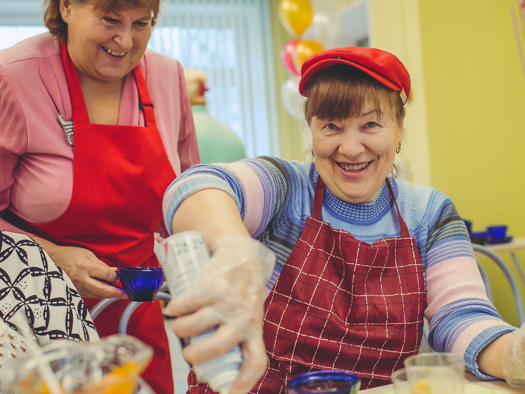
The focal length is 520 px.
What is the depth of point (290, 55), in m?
4.14
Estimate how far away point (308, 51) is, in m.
3.96
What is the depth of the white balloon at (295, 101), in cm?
426.2
